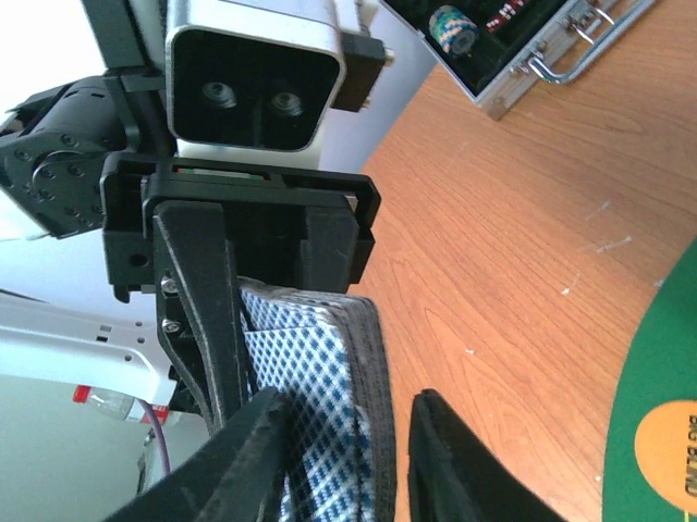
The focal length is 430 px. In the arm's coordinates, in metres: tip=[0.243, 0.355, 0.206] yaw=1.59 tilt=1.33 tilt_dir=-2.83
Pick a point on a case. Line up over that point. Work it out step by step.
Case: at (506, 60)
Going straight down, the gripper lands at: (354, 403)
Gap right in the image ≈ 0.030 m
Gap up in the image ≈ 0.335 m
Image right, in the arm's axes = (cos(yaw), sin(yaw)) = (cos(1.59), sin(1.59)) = (-0.019, 1.000)
Image up, in the arm's axes = (-sin(yaw), cos(yaw)) = (-1.000, -0.019)
Move = gap right × image right + gap up × image up = 0.030 × (-0.019, 1.000) + 0.335 × (-1.000, -0.019) = (-0.336, 0.024) m
New position = tip + move = (0.243, 0.355) + (-0.336, 0.024) = (-0.093, 0.379) m
Distance to move = √((-0.336)² + 0.024²) = 0.337 m
Already lined up (within 0.02 m)? 0.337 ≥ 0.02, so no
